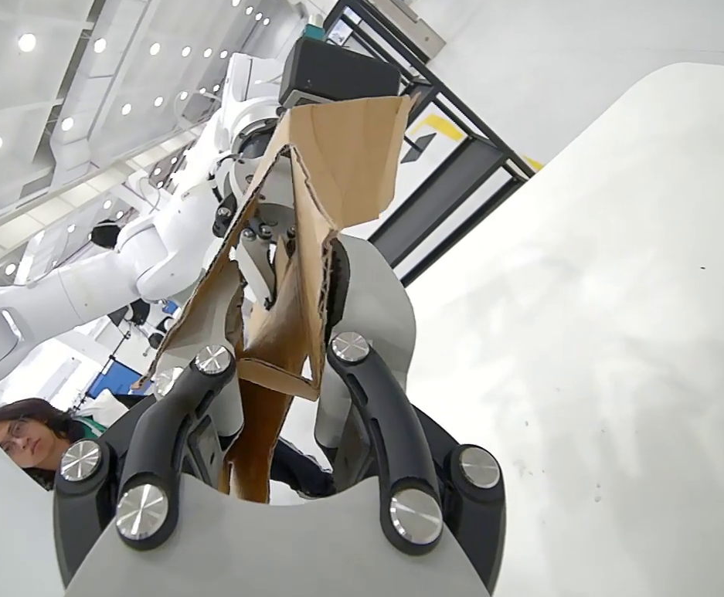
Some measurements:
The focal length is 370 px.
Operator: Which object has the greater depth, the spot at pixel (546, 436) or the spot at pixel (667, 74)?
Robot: the spot at pixel (667, 74)
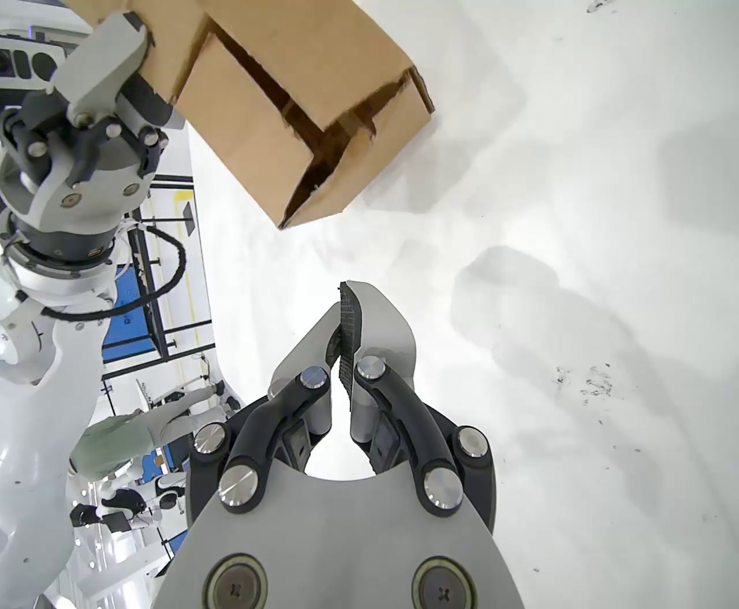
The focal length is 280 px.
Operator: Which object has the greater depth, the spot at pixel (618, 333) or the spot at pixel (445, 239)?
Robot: the spot at pixel (445, 239)
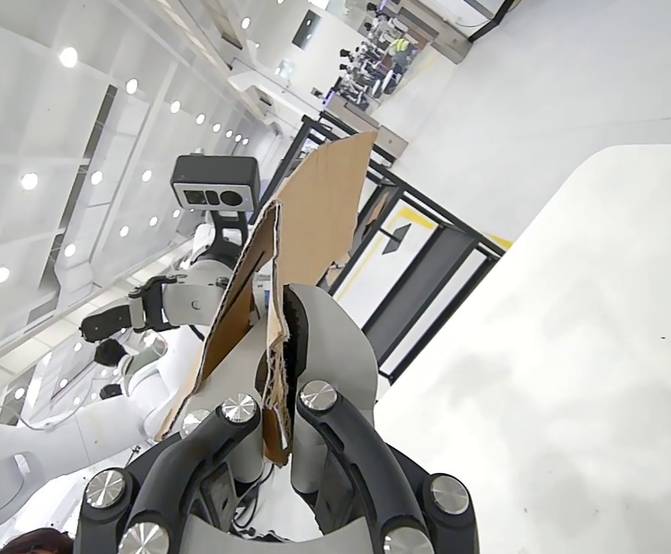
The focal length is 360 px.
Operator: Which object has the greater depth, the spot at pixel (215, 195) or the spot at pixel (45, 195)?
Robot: the spot at pixel (45, 195)
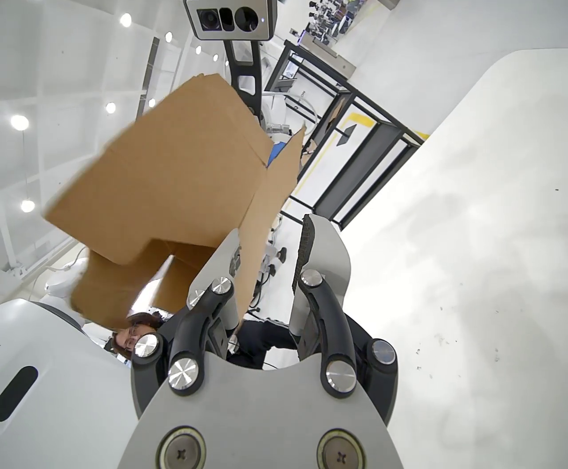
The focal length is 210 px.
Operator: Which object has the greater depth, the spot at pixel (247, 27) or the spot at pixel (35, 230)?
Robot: the spot at pixel (35, 230)
